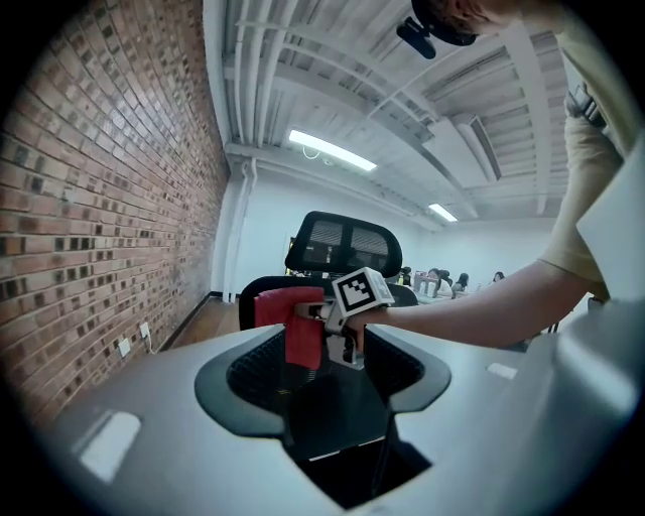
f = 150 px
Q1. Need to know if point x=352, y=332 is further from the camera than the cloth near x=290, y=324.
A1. no

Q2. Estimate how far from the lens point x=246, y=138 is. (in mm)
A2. 1707mm

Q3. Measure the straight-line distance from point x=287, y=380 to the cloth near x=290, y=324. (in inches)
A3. 5.5in

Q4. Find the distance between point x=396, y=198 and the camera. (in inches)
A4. 131.9in

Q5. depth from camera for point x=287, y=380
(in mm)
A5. 279mm

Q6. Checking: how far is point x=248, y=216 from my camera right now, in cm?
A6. 249.3cm

